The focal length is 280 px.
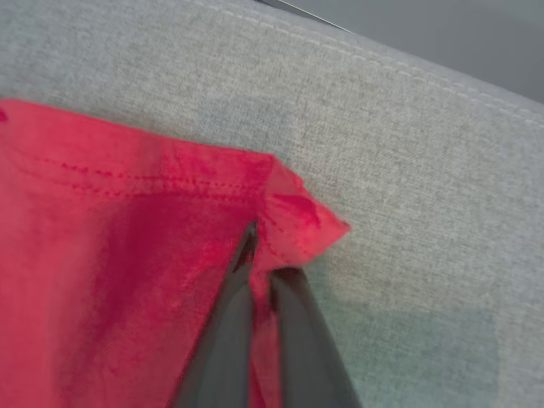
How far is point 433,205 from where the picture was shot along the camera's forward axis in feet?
0.318

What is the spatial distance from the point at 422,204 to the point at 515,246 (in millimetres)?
37

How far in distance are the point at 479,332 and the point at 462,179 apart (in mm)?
53

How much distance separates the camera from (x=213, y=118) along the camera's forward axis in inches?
3.49

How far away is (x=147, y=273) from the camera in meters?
0.090

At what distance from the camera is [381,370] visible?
0.304 ft

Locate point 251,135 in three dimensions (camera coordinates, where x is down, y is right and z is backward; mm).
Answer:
(-22, -7, -90)

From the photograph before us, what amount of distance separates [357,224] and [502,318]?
61 mm

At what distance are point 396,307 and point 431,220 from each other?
1.24 inches

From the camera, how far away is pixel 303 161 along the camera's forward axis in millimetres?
93

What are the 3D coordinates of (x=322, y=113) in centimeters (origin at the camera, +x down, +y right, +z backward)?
(-3.1, 1.7, -9.6)

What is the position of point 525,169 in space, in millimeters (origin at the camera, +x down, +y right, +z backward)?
(-12, 90, -101)

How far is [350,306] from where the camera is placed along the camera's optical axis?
0.290ft

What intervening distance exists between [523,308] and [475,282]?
2.0 centimetres

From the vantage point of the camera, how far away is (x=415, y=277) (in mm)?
95

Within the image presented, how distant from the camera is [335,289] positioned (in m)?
0.088

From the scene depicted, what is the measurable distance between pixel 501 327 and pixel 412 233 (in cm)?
4.4

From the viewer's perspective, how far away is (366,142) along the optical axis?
3.79 inches
